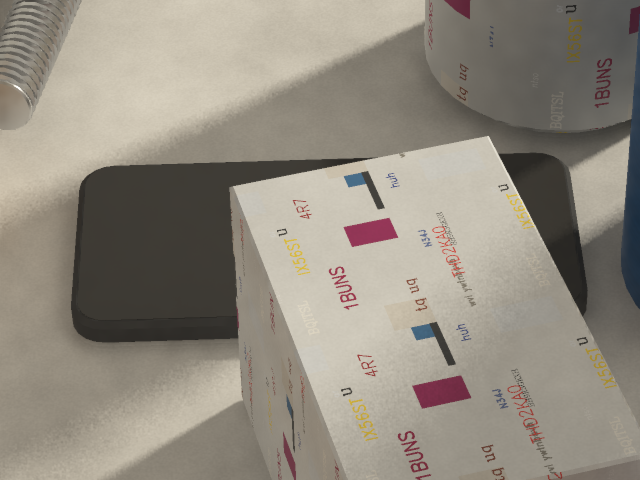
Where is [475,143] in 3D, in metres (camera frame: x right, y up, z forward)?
(0.040, 0.025, 0.650)

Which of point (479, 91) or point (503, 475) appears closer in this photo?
point (503, 475)

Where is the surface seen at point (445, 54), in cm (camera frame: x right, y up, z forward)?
(3.8, 5.7, 77.1)

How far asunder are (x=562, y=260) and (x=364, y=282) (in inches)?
4.77

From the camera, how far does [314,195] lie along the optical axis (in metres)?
0.636

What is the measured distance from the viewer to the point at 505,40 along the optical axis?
747 millimetres

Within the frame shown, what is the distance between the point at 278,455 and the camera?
649 mm

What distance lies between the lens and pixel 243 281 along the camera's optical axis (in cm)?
64.8

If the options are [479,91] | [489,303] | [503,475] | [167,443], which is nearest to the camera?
[503,475]

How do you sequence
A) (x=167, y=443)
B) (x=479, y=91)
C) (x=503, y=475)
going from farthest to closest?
(x=479, y=91) > (x=167, y=443) > (x=503, y=475)

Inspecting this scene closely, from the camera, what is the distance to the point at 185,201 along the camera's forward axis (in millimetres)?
740

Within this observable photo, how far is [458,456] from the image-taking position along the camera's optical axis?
569 millimetres

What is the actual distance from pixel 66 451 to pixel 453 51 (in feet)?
0.591

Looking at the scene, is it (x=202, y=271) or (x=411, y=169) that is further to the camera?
(x=202, y=271)

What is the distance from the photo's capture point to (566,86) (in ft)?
2.470

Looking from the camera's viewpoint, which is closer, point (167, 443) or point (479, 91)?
point (167, 443)

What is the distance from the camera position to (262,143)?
77.2 centimetres

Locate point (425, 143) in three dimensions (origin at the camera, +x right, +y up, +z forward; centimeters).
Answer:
(3.2, 2.9, 77.1)

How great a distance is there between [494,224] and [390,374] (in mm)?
58

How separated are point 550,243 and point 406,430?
0.529 feet

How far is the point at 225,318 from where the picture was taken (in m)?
0.704
